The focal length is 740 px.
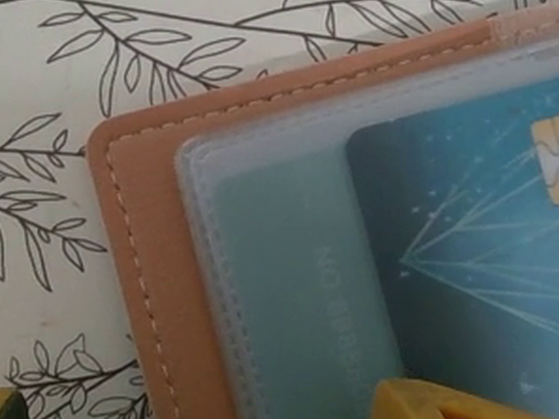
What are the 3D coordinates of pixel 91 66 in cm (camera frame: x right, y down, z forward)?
(-2.6, -2.0, 10.0)

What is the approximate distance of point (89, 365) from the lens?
103mm

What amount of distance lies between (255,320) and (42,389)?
0.103 feet

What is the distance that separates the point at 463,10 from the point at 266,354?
56mm

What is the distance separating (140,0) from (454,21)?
0.147ft

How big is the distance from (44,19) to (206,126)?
27 millimetres

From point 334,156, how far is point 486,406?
34 millimetres

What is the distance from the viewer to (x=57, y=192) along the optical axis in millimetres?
100

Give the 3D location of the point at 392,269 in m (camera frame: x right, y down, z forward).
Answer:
(0.014, 0.008, 0.100)

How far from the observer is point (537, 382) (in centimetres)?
10.1

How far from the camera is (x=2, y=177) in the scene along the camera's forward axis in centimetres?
9.9

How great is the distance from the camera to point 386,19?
10.6 centimetres

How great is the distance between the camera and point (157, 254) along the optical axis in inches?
3.99

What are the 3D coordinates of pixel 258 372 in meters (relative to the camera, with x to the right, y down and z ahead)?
(-0.003, 0.022, 0.101)

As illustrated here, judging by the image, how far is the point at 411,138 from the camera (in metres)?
0.099

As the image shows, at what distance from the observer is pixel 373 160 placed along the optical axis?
99 mm

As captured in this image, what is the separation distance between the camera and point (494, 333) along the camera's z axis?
0.330ft
